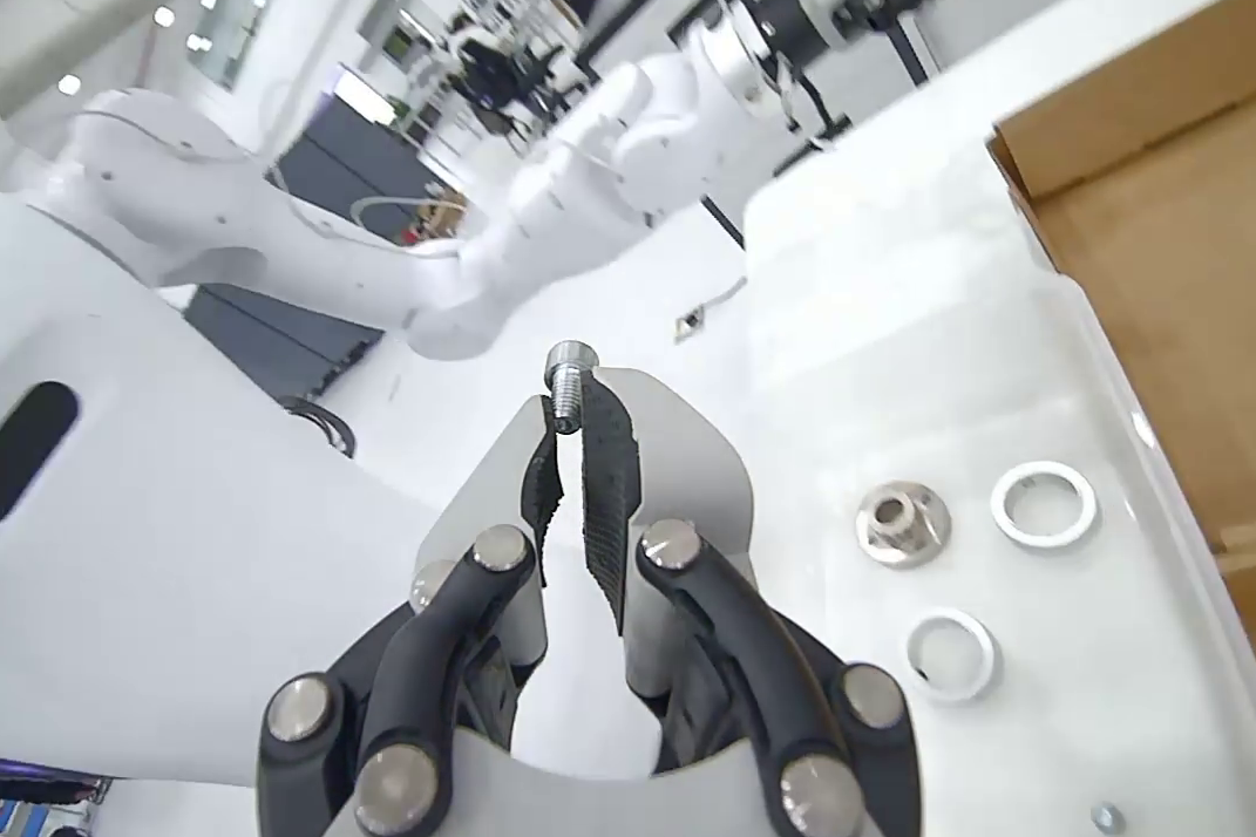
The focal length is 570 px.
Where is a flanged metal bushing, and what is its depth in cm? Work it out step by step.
Pixel: (902, 522)
Endpoints: (903, 482), (903, 569)
Apparent size = 569 - 482 = 87 px
Actual size ~ 5.3 cm
Depth = focal length * actual size / apparent size = 570 * 5.3 / 87 = 34.7 cm
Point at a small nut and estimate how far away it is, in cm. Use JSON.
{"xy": [1107, 817], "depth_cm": 21.9}
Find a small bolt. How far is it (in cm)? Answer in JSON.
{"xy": [568, 383], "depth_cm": 12.9}
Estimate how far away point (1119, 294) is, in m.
0.324
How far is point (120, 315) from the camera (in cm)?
29.0
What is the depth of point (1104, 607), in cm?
25.9
